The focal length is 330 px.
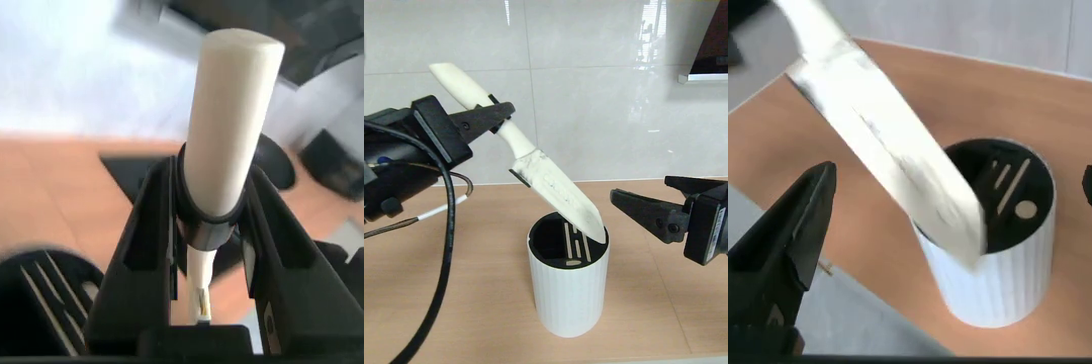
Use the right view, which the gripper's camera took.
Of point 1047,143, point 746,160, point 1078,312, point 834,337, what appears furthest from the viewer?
point 834,337

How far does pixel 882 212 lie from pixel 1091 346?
0.385 m

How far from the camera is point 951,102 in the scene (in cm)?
76.5

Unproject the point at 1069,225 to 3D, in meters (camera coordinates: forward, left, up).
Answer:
(0.484, -0.244, -0.067)

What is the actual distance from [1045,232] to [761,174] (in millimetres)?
697

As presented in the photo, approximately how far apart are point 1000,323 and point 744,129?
868mm

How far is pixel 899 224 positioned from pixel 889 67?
1.786 ft

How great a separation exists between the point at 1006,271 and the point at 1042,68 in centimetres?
58.6

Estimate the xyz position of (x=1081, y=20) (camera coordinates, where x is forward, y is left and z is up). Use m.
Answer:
(0.594, -0.325, 0.307)

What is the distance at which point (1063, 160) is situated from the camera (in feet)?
1.852

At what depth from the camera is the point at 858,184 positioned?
0.679 meters

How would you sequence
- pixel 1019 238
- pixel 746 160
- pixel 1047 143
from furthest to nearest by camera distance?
1. pixel 746 160
2. pixel 1047 143
3. pixel 1019 238

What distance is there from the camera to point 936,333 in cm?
44.6

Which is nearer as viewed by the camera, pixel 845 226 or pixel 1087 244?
pixel 1087 244

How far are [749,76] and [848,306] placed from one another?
0.976m

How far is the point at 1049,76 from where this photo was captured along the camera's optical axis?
725mm

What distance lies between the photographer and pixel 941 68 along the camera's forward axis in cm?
87.4

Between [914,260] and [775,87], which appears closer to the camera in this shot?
[914,260]

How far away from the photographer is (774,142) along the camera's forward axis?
2.881 ft

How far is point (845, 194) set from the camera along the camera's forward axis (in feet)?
2.199

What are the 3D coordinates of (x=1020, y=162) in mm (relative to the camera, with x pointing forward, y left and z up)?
(331, -114, 20)

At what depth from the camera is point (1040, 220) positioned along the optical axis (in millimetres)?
285

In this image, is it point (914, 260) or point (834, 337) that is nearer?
point (914, 260)
